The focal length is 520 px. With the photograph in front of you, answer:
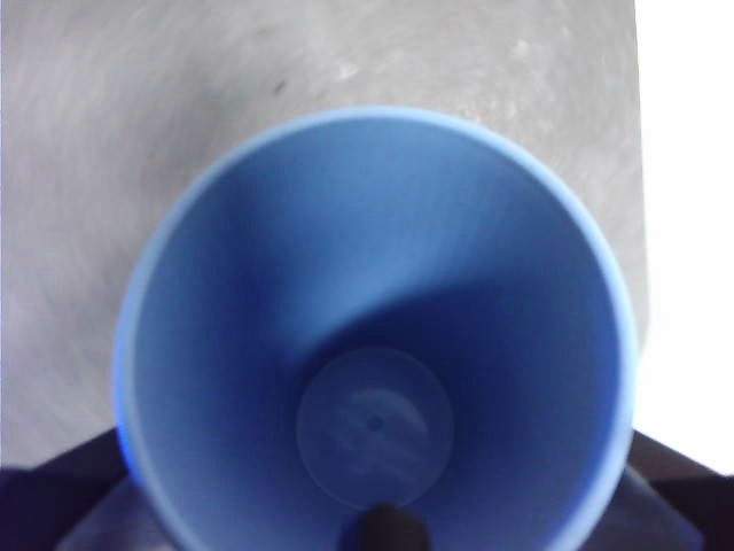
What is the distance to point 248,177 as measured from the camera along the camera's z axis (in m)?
0.087

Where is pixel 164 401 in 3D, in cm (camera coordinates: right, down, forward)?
(-3.2, 2.0, 8.0)

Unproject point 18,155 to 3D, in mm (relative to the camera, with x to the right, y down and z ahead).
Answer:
(-122, -41, 177)

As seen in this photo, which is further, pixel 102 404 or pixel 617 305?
pixel 102 404

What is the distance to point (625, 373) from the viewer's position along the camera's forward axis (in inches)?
2.98

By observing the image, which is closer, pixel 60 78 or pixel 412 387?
pixel 412 387

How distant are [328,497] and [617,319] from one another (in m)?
0.104

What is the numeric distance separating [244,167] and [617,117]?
62.1 cm

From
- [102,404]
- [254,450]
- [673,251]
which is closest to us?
[254,450]

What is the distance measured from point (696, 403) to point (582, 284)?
86.1cm

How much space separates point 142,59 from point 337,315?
13.9 cm

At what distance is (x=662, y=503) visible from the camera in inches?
2.82

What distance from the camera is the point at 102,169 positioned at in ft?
0.651

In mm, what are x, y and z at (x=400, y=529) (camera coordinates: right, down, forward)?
(3, 33, 67)

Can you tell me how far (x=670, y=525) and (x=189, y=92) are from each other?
0.219m

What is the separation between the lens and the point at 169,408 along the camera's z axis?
0.263ft

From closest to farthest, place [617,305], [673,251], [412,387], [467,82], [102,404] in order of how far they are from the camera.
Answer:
[617,305] → [412,387] → [102,404] → [467,82] → [673,251]

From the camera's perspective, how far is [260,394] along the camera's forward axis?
123mm

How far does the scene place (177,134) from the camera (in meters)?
0.217

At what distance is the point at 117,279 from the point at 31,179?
48mm

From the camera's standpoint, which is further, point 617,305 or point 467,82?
point 467,82

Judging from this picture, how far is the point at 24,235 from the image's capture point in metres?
0.183

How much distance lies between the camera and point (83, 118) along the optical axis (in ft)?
0.625
